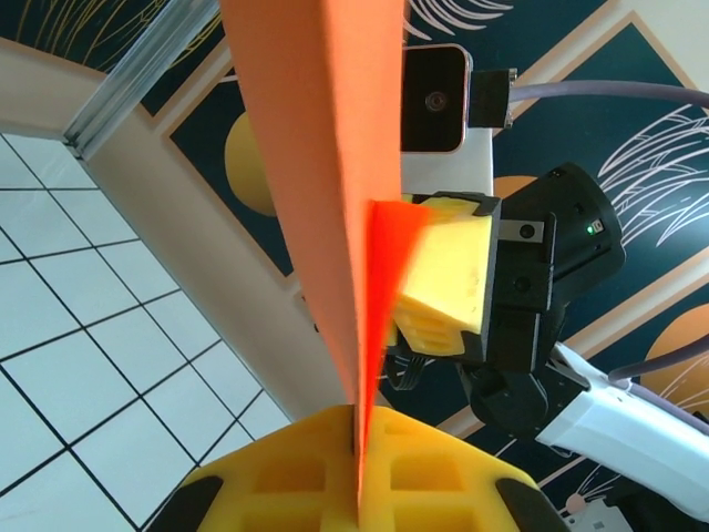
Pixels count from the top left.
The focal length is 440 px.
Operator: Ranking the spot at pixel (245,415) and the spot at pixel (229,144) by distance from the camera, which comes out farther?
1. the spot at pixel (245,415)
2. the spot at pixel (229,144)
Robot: 2
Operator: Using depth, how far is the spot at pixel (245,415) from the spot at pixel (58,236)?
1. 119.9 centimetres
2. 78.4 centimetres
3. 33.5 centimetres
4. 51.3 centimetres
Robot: 3
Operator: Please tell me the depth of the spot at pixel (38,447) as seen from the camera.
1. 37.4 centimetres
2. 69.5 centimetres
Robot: 1
